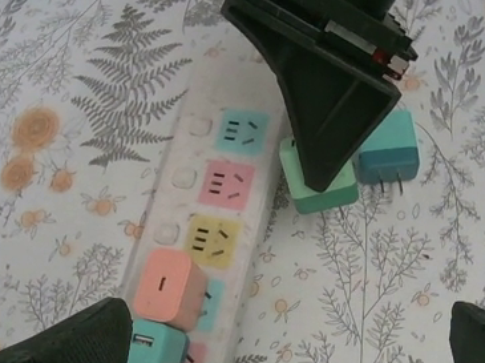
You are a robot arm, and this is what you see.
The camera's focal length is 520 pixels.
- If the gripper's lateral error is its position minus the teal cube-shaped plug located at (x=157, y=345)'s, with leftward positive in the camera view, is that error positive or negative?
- Negative.
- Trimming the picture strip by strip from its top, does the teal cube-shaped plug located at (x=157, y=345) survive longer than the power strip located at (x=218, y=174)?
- Yes.
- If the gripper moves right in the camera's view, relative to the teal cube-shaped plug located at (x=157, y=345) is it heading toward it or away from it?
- Away from it.
